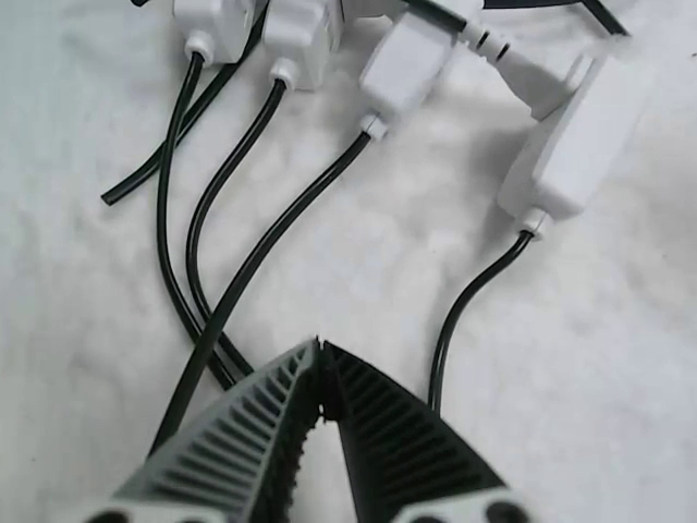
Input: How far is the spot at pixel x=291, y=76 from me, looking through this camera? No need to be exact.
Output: 18 centimetres
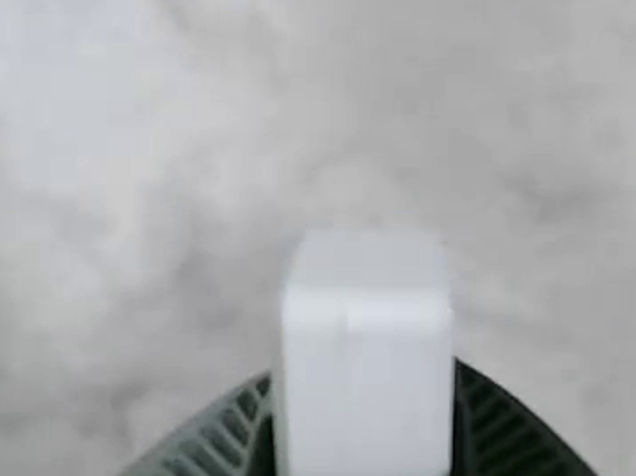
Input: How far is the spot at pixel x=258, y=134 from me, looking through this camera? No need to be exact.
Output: 15 centimetres
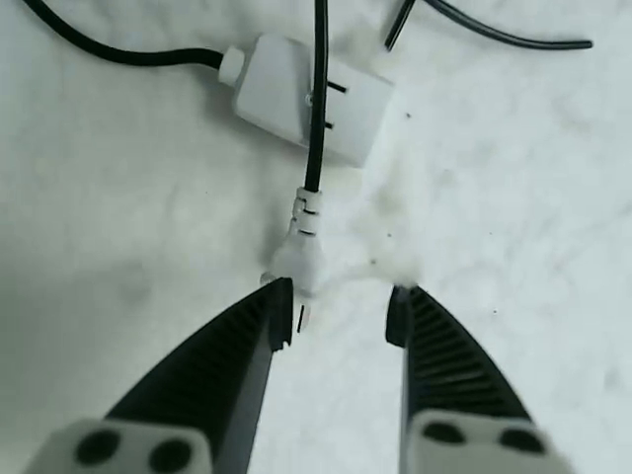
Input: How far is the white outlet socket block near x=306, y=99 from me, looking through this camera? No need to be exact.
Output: 14 centimetres
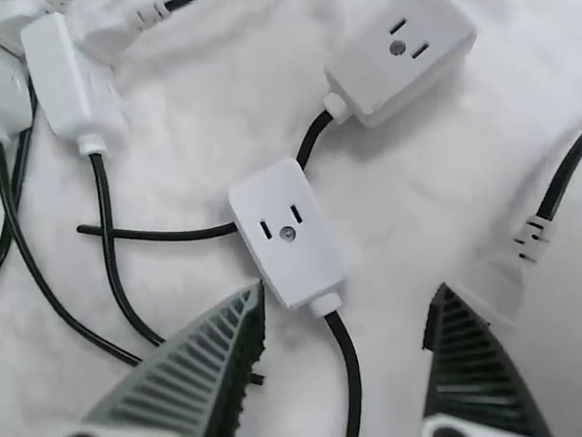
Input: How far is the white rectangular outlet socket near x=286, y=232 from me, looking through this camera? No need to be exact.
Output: 15 centimetres
